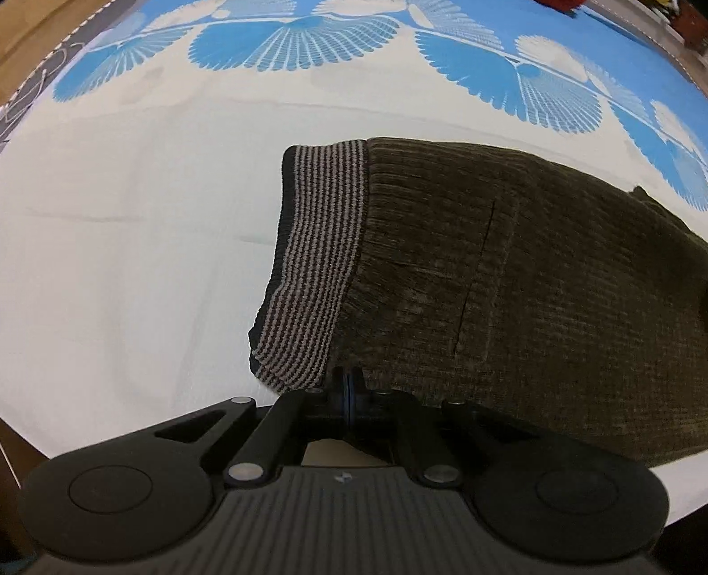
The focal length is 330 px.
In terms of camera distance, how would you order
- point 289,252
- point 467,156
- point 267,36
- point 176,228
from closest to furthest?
point 289,252 → point 467,156 → point 176,228 → point 267,36

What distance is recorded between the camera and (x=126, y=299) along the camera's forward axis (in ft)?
0.627

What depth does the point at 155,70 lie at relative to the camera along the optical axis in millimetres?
290

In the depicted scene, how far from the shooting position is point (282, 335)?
0.490ft

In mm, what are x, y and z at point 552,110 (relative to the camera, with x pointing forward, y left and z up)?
(289, -227, 203)

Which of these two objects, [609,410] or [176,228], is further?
[176,228]

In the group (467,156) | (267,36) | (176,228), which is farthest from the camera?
(267,36)

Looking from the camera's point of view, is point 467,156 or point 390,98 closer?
point 467,156

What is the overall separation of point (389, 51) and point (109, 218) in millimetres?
330

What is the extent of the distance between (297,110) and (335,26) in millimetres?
191

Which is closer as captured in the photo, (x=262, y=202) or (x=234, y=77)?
(x=262, y=202)

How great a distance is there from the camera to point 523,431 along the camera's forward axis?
73 millimetres

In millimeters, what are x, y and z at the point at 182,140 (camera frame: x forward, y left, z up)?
(243, 149, 131)

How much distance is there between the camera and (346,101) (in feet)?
0.866

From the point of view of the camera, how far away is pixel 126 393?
0.169m

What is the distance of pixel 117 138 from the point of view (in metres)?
0.248

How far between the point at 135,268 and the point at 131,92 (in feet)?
0.836

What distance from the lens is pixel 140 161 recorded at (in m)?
0.235

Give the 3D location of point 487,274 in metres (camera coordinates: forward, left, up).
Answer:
(0.171, -0.073, 0.007)

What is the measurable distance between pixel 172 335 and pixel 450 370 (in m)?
0.165

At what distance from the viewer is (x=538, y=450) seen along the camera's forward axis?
61 mm

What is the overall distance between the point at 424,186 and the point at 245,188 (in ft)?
0.431

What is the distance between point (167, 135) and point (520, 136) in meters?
0.329
